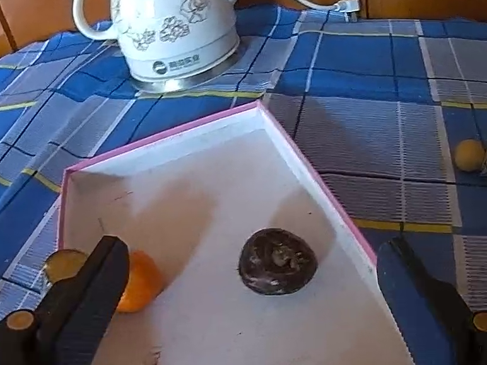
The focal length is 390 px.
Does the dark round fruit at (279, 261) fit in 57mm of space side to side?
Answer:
yes
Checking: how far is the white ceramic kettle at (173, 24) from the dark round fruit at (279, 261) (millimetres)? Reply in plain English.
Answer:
292mm
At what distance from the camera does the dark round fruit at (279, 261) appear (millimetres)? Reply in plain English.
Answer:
Maybe 217mm.
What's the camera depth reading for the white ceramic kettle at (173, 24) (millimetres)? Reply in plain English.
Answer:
Looks like 409mm.
